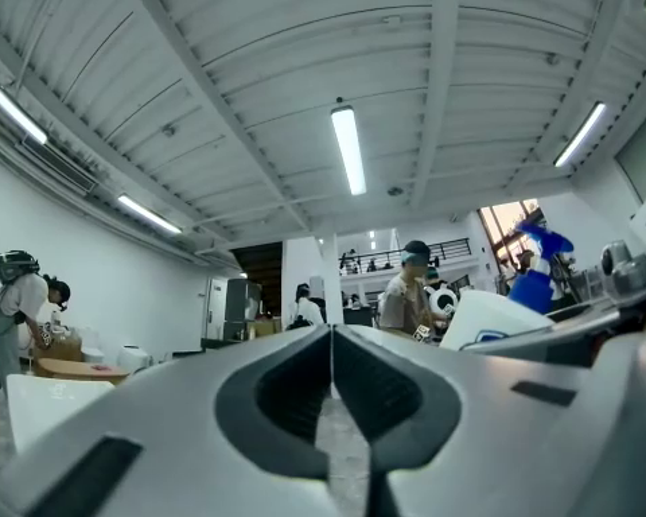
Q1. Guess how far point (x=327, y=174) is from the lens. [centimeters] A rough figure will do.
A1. Approx. 236 cm

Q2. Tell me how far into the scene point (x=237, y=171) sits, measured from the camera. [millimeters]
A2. Approx. 2224 mm

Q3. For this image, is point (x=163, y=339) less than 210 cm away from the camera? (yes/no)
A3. No

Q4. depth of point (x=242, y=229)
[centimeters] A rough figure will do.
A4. Approx. 372 cm

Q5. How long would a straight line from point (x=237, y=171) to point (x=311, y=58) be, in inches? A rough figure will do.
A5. Approx. 62 in

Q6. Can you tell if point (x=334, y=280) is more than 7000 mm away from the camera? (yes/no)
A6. No

